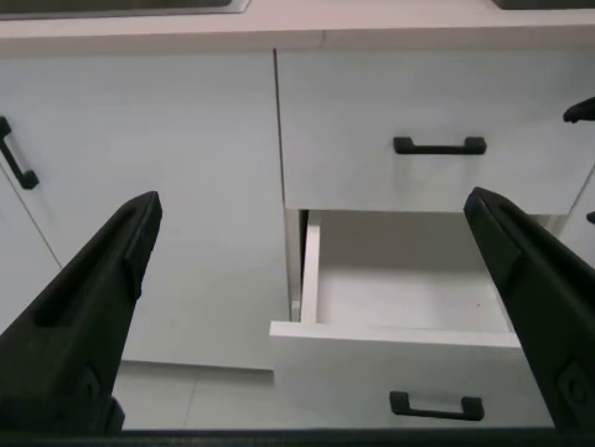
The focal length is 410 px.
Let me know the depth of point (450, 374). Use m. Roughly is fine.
approximately 0.45 m

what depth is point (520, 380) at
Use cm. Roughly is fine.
approximately 45 cm

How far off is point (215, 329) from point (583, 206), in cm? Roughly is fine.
approximately 61 cm

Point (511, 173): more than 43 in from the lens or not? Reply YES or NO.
NO

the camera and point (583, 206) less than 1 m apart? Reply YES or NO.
YES

